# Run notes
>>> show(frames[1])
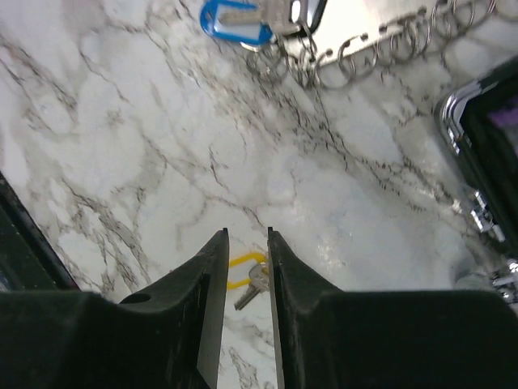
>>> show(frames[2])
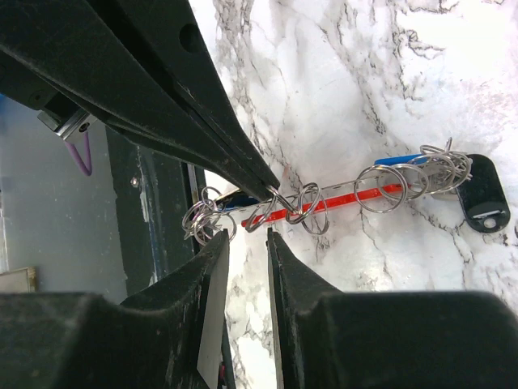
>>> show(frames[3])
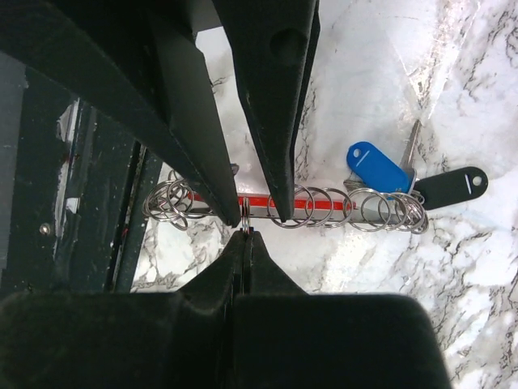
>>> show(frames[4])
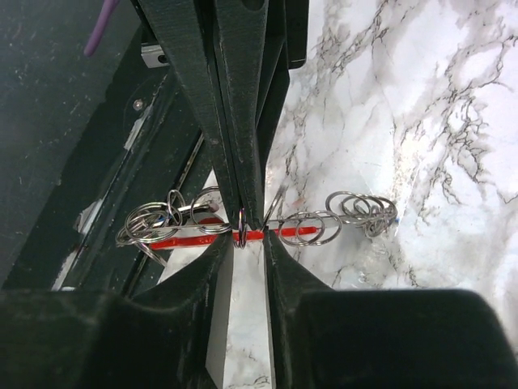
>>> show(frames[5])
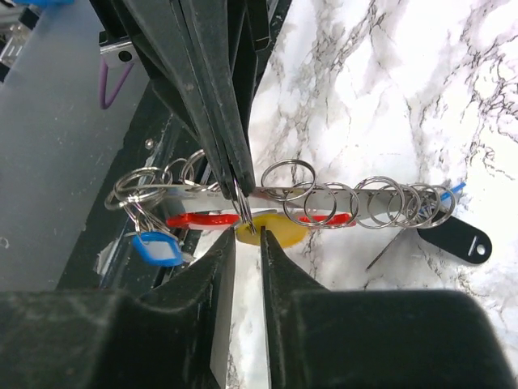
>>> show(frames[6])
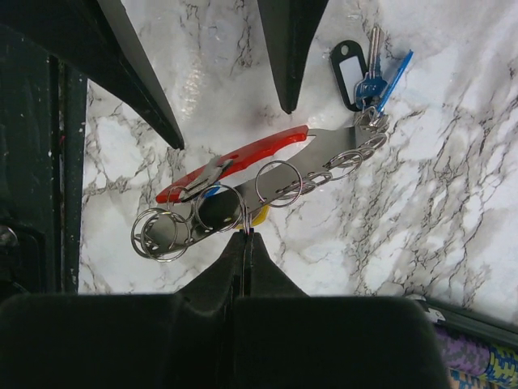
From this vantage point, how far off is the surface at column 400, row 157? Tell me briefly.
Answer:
Around 0.248 meters.
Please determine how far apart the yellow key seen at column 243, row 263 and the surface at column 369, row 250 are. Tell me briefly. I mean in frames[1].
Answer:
~0.092 meters
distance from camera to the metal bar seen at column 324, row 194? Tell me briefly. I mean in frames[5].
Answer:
It's about 0.151 meters away.
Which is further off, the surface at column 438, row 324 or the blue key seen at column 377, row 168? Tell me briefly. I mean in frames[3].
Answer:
My answer is the surface at column 438, row 324.
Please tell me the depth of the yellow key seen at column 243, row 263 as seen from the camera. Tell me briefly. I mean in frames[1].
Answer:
That's 0.240 meters.
